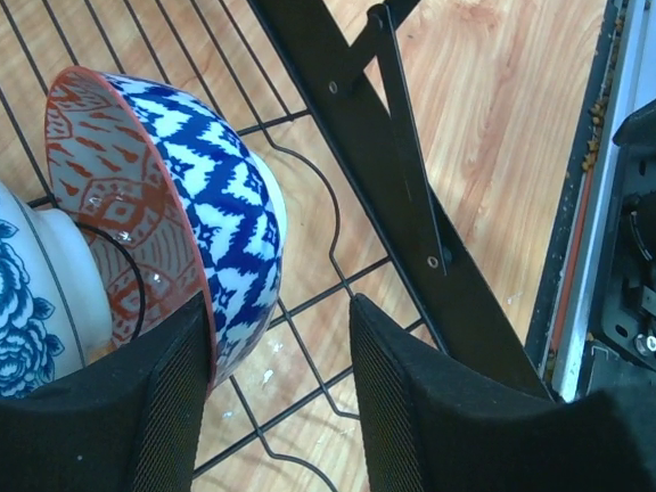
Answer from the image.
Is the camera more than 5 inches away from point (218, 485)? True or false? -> True.
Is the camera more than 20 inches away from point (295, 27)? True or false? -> False.
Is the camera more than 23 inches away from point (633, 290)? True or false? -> False.
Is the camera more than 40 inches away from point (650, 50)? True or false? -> False.
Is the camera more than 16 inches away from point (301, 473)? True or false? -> False.
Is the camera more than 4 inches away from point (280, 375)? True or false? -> True.
